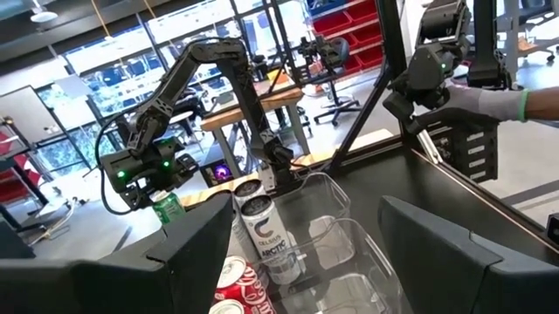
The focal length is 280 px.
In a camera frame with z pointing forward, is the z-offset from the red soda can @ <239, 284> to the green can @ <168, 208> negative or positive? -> positive
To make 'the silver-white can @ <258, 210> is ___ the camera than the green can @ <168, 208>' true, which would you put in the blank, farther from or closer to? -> closer to
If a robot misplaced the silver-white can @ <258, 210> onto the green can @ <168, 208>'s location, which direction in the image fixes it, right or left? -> right
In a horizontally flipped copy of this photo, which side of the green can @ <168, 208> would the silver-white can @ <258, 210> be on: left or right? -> left
